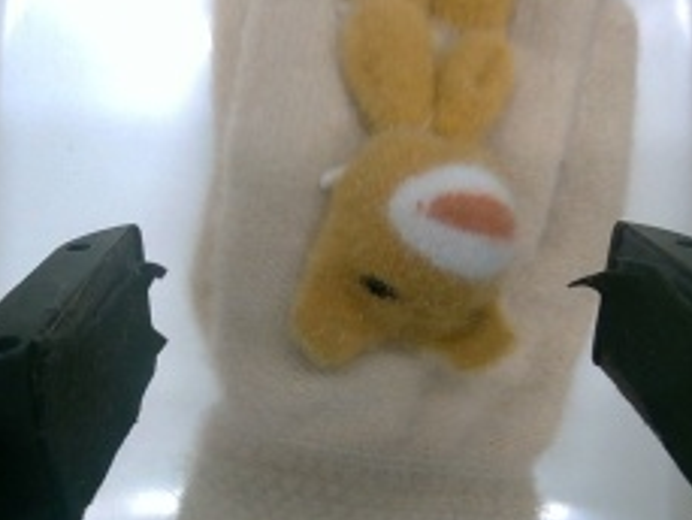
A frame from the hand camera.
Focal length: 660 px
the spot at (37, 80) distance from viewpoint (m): 0.17
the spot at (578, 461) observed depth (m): 0.17
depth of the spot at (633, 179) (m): 0.17
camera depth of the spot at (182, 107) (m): 0.17
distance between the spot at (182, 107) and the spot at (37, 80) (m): 0.04
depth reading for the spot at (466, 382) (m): 0.13
